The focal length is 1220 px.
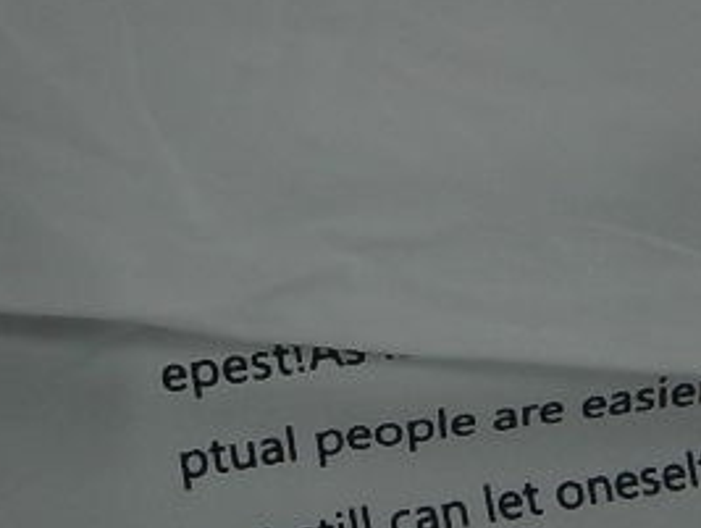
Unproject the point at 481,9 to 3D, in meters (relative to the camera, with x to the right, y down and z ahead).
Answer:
(0.034, -0.065, 0.311)

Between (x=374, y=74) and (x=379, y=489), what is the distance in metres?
0.102

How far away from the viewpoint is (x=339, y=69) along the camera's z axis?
1.000 ft

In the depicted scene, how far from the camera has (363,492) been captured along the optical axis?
0.967 ft

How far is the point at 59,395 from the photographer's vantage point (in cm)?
28.5

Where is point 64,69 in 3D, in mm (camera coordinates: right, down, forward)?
(-71, -48, 297)

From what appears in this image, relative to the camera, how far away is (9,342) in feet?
0.936

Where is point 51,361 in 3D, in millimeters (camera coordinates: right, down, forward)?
(-70, 23, 286)

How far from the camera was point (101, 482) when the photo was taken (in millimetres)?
285

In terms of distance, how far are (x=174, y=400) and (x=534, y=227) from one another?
0.319 ft

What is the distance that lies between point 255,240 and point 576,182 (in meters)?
0.081

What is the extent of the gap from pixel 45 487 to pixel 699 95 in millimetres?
188

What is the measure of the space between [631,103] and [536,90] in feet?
0.080

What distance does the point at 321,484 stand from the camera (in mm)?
294

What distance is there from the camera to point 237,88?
301 millimetres

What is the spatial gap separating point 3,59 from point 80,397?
0.085 meters

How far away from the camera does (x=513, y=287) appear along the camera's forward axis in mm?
300

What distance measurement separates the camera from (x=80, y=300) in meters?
0.288
